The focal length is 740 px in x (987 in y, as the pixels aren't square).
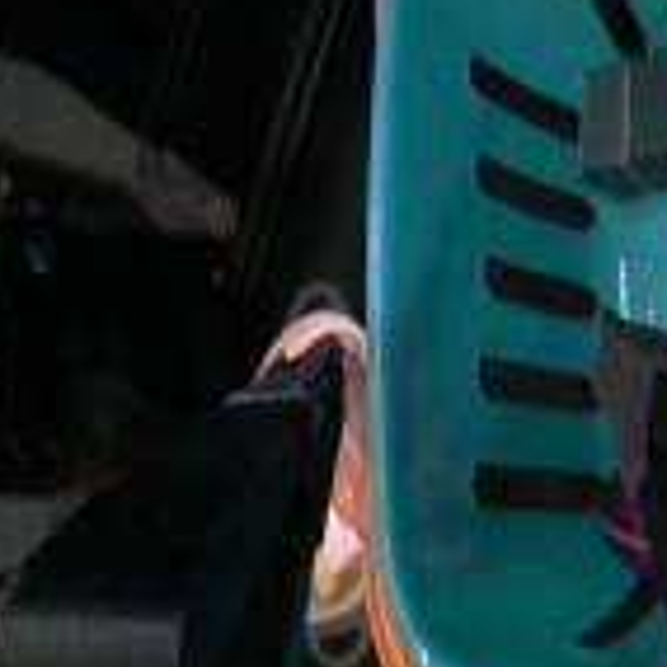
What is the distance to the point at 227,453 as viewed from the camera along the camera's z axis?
0.101 m

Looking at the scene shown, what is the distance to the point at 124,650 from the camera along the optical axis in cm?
7.5

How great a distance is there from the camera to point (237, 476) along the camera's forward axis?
9.6cm

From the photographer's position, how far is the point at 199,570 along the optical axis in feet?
0.258

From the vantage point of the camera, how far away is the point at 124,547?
0.274 feet

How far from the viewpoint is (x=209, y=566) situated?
0.081 meters

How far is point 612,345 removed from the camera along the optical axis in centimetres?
13.0
